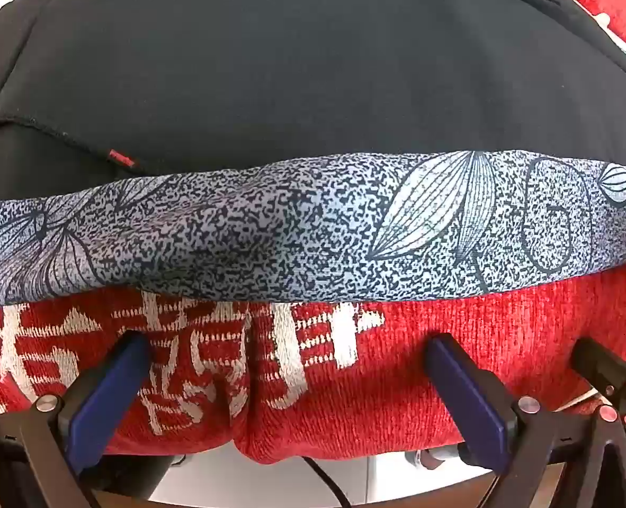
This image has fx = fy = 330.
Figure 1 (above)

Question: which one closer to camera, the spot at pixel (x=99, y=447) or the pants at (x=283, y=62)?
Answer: spot at pixel (x=99, y=447)

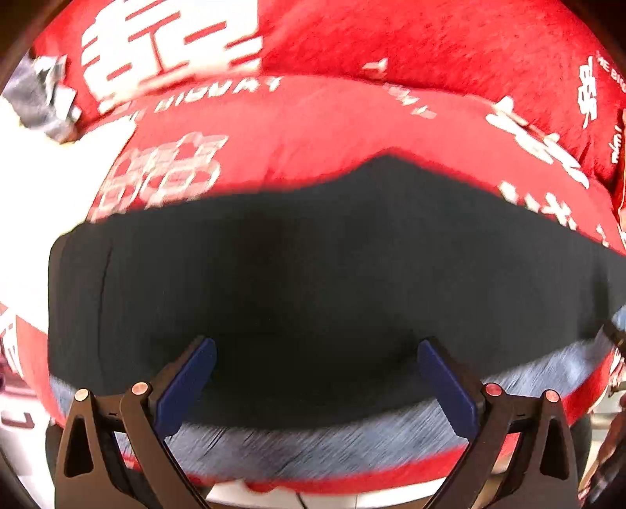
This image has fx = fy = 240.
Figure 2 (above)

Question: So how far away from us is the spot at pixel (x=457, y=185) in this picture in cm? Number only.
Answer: 15.2

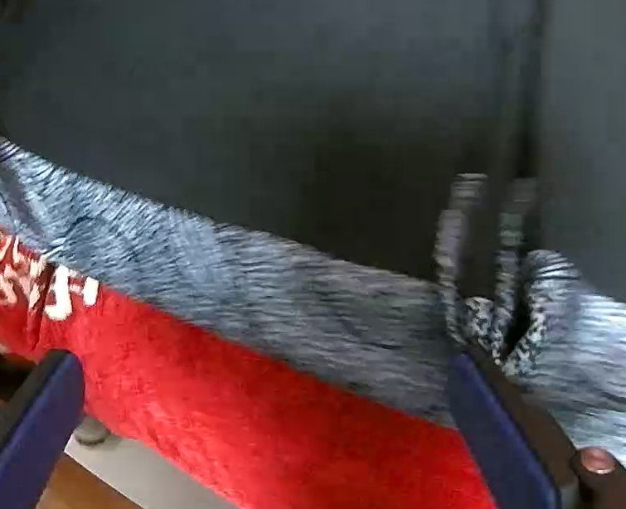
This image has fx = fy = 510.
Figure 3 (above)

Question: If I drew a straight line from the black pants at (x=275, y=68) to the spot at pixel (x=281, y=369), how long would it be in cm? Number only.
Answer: 10.7

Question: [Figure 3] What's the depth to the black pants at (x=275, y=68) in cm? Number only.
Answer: 17.3

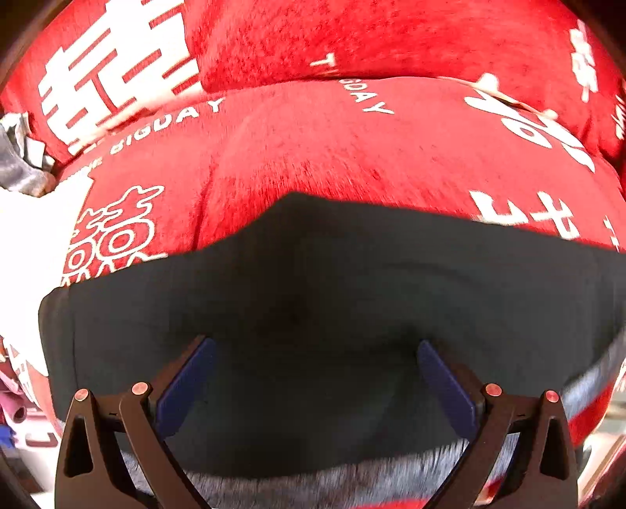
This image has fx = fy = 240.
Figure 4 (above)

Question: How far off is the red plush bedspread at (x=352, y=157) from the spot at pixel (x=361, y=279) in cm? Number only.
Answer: 12.8

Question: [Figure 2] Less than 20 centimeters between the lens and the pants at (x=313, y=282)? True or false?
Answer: True.

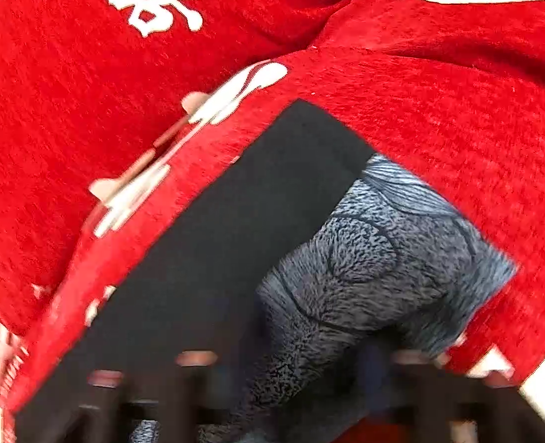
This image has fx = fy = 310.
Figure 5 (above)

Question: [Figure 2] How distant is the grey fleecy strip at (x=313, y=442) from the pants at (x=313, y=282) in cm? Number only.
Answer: 9.2

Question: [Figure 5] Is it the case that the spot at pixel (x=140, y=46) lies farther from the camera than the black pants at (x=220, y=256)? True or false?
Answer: True.

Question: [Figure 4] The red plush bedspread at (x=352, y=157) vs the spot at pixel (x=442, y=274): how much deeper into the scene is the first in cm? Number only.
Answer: 8.1

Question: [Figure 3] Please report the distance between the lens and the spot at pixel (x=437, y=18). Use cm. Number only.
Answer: 17.1

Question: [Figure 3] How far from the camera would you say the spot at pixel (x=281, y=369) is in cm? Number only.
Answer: 18.0

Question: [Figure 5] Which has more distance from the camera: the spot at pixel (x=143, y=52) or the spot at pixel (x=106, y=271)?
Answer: spot at pixel (x=143, y=52)

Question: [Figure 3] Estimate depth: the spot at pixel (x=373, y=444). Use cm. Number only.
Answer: 16.8

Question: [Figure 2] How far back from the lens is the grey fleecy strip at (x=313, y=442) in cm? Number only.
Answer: 10.7

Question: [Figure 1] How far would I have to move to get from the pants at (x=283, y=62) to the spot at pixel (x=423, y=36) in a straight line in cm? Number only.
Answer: 6.7

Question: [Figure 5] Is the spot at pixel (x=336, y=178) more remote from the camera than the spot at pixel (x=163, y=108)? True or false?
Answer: False.

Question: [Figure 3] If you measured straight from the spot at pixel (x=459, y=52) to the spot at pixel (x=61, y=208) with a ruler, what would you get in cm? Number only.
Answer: 15.8

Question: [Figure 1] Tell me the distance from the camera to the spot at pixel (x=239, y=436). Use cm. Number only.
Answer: 11.1

